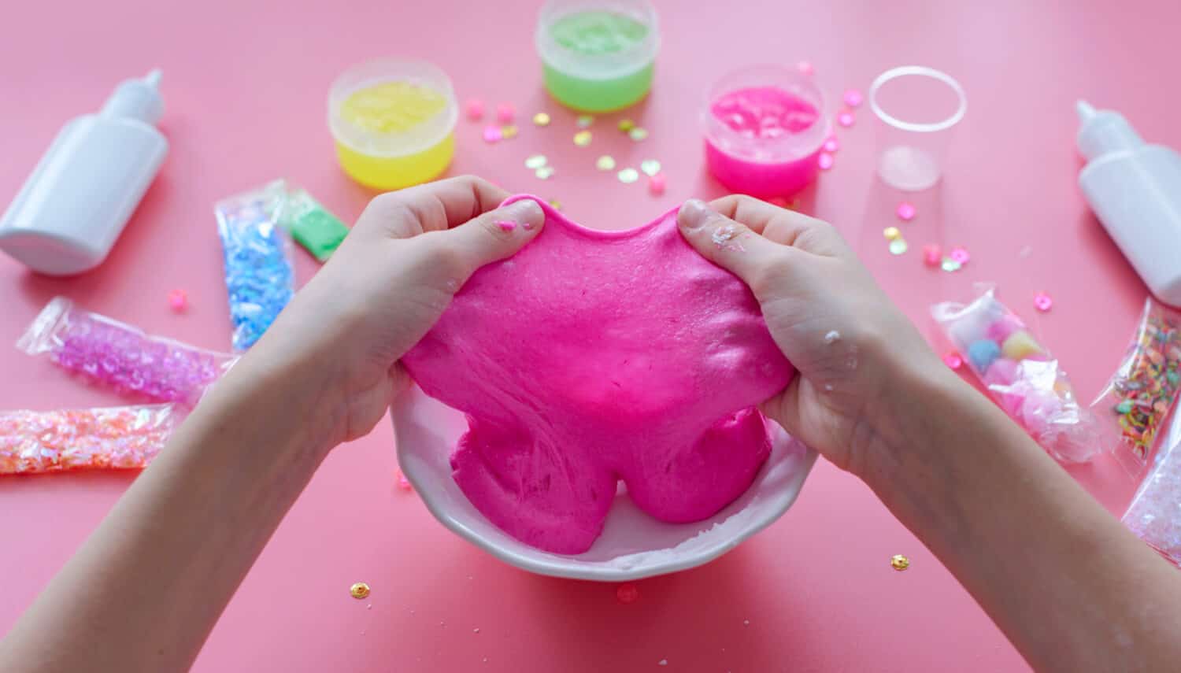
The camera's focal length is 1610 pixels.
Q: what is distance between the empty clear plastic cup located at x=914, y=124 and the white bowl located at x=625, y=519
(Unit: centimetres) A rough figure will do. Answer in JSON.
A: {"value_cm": 31}
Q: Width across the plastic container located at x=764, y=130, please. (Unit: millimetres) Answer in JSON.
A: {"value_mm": 68}
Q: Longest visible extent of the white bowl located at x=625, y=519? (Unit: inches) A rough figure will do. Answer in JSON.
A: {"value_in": 6}
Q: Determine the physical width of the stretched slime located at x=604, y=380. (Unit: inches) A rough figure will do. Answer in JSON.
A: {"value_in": 6}
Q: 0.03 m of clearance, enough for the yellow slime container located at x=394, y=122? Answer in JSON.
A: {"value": false}
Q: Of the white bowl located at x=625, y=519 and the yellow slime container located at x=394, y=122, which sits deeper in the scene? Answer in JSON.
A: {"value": "yellow slime container"}
